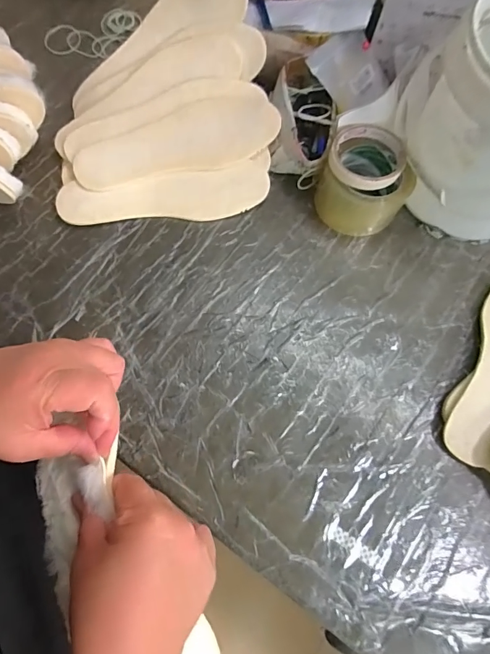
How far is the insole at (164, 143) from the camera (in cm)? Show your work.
Endpoints: (75, 178), (277, 111)
Real size ≈ 28.4 cm
Size in pixels = √((277 - 75)² + (178 - 111)²) = 213 px
Focal length ≈ 410 px
Depth = focal length · real size / size in pixels = 410 · 28.4 / 213 = 54.7 cm
